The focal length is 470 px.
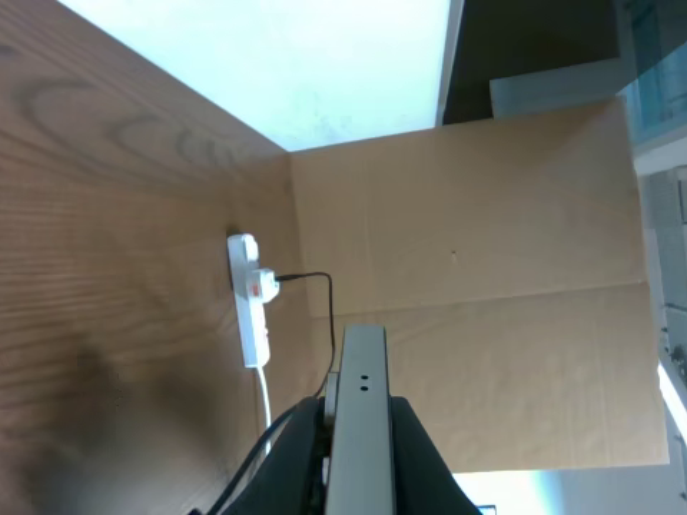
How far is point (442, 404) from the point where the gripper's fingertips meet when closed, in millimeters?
1058

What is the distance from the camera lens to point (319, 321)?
3.726 ft

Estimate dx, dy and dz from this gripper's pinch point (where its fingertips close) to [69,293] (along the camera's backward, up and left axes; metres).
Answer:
(-0.290, 0.004, 0.226)

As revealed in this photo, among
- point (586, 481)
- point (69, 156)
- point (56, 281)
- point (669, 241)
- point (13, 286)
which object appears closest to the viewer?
point (13, 286)

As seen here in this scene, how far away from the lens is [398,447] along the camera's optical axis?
0.239 feet

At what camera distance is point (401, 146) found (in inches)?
42.50

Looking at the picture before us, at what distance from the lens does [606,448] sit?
1014mm

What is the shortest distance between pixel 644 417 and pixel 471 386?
0.375 metres

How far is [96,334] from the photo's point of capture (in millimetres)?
411

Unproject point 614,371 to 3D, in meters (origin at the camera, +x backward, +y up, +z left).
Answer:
(-1.002, -0.251, -0.598)

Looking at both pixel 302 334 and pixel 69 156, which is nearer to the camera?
pixel 69 156

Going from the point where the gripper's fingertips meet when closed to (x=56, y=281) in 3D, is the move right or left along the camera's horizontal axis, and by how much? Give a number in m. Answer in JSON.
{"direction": "left", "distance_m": 0.229}

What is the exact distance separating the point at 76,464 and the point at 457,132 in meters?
0.944

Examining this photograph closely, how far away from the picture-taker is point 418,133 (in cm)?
107.0

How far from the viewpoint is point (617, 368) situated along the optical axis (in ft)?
3.282

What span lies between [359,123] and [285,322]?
0.430 meters

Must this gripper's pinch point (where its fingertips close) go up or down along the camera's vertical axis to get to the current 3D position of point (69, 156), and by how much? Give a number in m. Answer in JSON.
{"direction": "up", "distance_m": 0.121}

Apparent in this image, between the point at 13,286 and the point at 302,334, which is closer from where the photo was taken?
the point at 13,286

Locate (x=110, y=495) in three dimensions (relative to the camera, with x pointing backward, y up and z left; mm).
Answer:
(-402, -205, 200)

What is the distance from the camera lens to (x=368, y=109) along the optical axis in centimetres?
85.5

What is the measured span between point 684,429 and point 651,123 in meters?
2.031

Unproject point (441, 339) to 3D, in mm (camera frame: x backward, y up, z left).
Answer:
(-1078, -191, -229)

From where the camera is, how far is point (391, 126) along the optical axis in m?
0.998

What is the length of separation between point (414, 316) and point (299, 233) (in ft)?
1.112

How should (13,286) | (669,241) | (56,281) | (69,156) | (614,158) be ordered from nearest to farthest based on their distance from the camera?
(13,286) < (56,281) < (69,156) < (614,158) < (669,241)

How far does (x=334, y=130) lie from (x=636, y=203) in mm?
667
